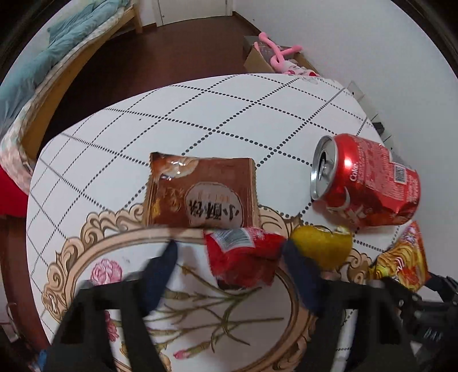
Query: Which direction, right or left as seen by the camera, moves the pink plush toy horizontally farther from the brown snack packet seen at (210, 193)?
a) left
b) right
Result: b) right
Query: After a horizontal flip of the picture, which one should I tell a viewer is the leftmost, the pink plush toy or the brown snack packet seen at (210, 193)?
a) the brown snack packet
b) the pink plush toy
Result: b) the pink plush toy
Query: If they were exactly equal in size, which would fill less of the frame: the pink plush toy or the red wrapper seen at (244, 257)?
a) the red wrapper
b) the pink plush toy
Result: b) the pink plush toy
